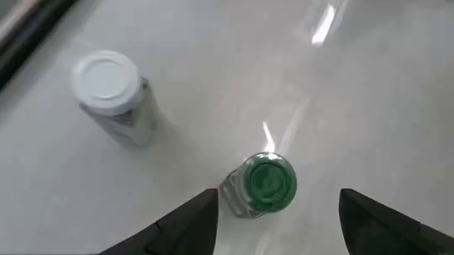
Zoomed in at the top of this image and scrolling down, which of the green-lidded jar at pixel [257, 187] or the lid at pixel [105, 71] comes into view first?
the lid
Say someone nudges the lid straight toward the middle of the picture. Would it slide left or right?
right
To group a napkin with the lid, which side of the photo, right or left, should it be placed on?
left
To keep a tool well away from the white-lidded jar at pixel [111, 88], on which side of the green-lidded jar at pixel [257, 187] should it wait, right or left in the image?
right
Which way must the camera pan, right or left, for the white-lidded jar at pixel [111, 88] to leave the frame without ever passing the middle?
right
